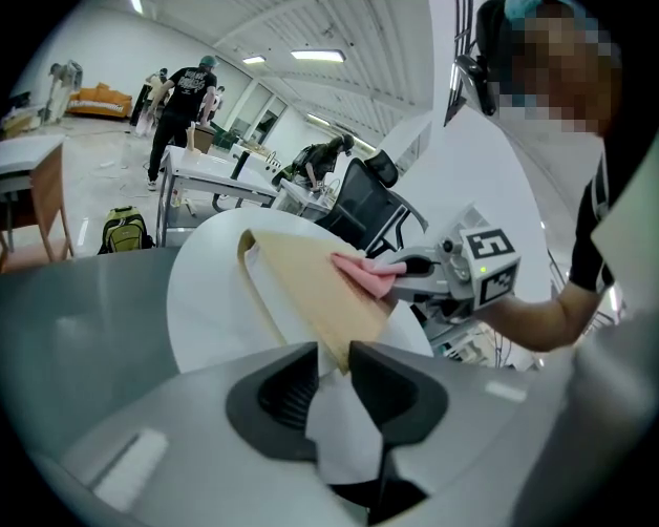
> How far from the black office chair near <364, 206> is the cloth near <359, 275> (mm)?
about 1220 millimetres
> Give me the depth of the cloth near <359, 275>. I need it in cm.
about 20.0 centimetres
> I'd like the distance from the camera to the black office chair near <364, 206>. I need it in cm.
about 128.0 centimetres
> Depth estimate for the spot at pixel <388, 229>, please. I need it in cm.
about 148.3 centimetres
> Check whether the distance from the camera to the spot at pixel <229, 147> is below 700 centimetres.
yes
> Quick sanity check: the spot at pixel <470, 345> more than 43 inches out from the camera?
yes
